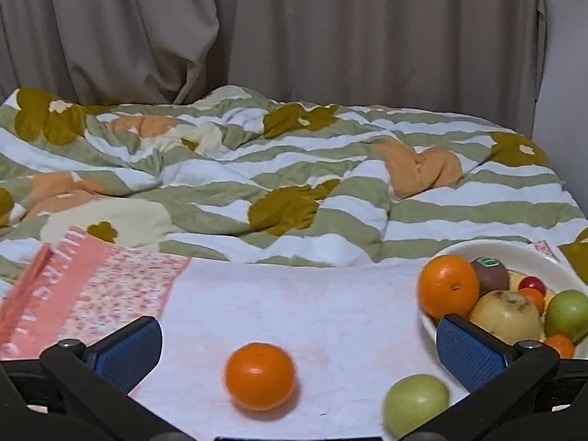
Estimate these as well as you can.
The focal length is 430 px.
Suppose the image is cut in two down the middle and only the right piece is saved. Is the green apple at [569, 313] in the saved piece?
yes
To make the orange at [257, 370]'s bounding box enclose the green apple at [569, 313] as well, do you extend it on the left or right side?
right
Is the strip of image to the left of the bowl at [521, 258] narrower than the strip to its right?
no
